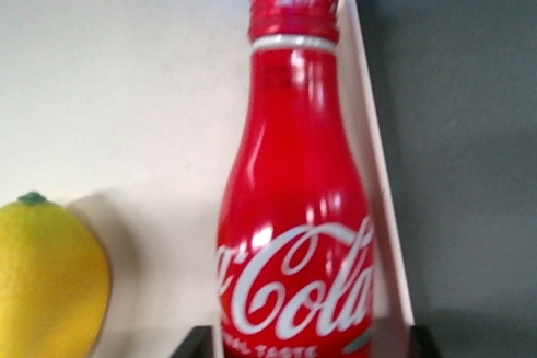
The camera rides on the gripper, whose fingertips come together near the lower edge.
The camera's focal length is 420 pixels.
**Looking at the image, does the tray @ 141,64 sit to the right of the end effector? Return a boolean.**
False

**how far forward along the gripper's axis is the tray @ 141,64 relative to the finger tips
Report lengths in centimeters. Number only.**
3.5

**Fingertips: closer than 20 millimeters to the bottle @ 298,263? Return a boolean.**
False

